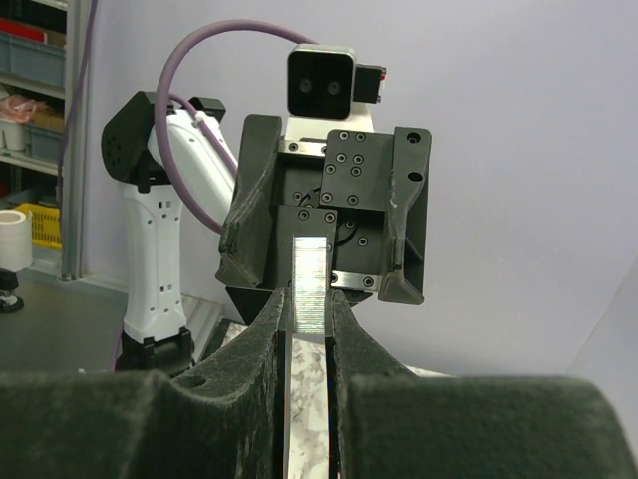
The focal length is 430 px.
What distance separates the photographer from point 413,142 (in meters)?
0.243

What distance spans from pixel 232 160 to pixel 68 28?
1.543ft

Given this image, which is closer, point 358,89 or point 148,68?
point 358,89

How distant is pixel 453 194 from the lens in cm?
77.3

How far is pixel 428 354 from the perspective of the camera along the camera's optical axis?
0.911 metres

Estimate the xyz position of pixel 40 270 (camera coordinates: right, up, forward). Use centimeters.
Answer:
(-53.7, -6.0, 84.0)

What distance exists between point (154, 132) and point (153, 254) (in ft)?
0.485

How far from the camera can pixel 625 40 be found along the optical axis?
662 mm

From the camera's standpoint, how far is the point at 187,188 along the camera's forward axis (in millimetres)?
425

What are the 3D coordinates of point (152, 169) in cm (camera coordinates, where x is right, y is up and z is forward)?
(-17.9, 7.6, 46.9)

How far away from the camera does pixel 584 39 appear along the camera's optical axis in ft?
2.182

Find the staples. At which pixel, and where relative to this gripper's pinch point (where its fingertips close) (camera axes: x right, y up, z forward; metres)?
(310, 274), offset (-0.001, 0.008, -0.008)

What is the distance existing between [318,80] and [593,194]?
0.698m

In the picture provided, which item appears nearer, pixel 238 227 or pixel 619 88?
pixel 238 227

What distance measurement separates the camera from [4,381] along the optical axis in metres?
0.035

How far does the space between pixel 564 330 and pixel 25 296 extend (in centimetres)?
103.2

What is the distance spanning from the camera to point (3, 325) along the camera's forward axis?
27.23 inches

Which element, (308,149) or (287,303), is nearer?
(287,303)
